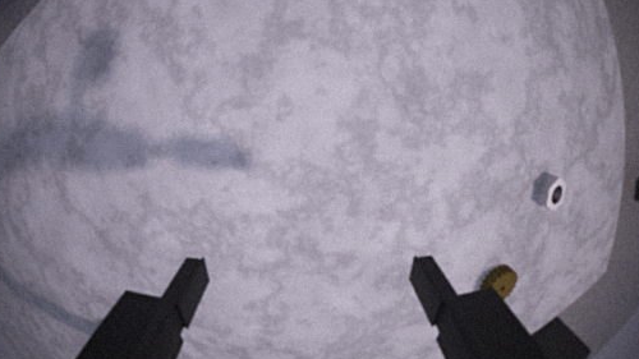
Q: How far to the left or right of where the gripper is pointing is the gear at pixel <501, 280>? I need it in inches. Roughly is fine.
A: 9 to the right
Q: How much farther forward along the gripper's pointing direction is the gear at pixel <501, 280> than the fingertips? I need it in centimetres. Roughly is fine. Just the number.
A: 11
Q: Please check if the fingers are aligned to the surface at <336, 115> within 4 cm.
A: no
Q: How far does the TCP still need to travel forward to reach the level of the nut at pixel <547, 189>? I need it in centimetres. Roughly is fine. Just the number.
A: 12
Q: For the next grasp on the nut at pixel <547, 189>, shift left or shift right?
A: right
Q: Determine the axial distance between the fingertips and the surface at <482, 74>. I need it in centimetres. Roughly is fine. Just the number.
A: 14
